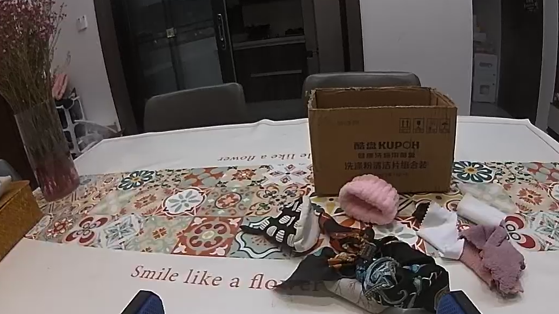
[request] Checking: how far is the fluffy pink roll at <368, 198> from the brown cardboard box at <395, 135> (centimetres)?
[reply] 11.1
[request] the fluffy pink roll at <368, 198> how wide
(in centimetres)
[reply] 8.7
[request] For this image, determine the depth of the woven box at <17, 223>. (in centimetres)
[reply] 52.9
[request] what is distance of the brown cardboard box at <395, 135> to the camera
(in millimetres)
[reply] 485
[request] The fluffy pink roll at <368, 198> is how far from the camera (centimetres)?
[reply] 46.1
